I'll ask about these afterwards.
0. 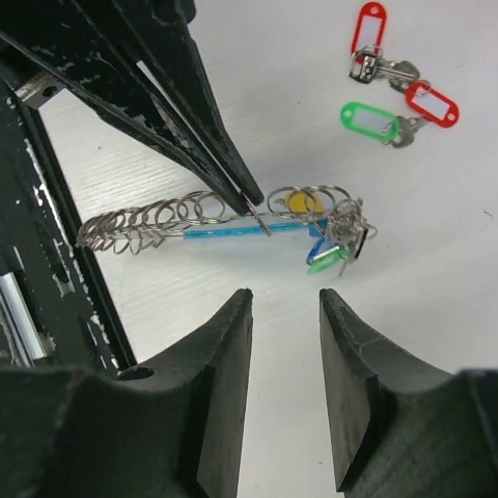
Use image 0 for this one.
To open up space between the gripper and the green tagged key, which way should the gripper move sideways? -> Left
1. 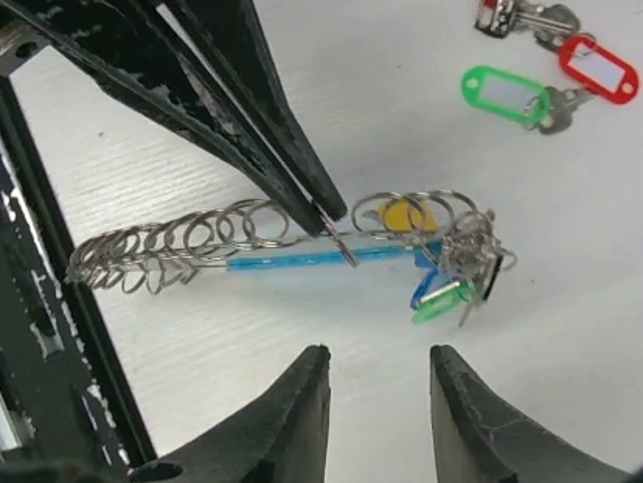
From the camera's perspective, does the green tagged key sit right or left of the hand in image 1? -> Right
